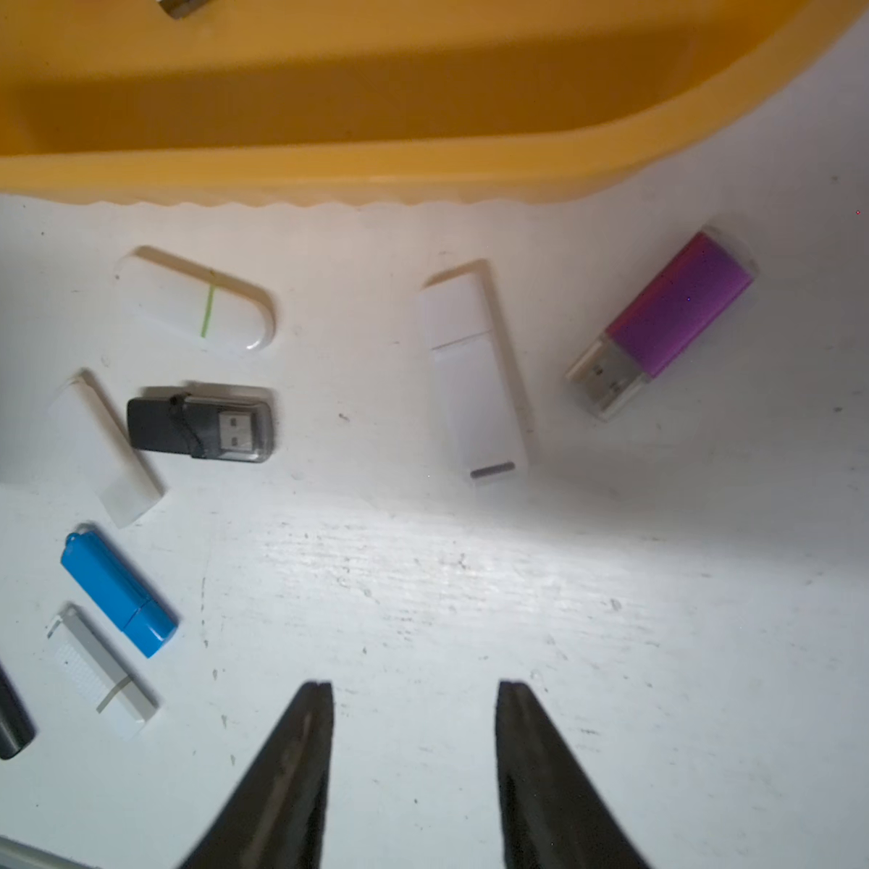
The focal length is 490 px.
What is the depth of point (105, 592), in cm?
18.3
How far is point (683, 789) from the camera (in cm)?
14.9
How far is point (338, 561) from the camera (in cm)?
16.5
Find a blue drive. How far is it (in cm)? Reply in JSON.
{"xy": [93, 565], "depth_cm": 18.3}
